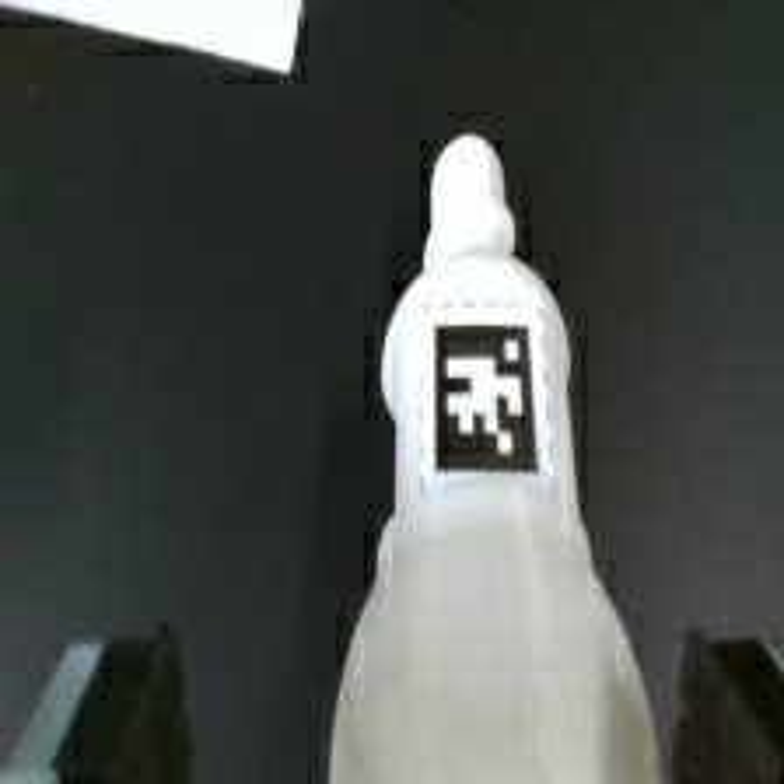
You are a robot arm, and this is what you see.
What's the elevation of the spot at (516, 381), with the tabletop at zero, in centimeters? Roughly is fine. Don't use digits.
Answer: Five centimetres.
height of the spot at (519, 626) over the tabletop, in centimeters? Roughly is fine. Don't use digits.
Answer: Six centimetres.
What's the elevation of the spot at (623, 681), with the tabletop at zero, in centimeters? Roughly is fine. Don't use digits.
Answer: Five centimetres.
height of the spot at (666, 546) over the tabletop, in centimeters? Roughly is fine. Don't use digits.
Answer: Zero centimetres.
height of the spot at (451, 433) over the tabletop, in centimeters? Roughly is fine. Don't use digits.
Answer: Five centimetres.
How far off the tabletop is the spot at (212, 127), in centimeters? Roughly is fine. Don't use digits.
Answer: Zero centimetres.
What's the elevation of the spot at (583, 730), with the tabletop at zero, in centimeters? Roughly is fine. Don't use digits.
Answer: Six centimetres.
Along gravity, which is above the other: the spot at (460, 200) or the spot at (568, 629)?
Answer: The spot at (568, 629).
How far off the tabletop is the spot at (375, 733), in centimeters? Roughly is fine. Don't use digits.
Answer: Five centimetres.
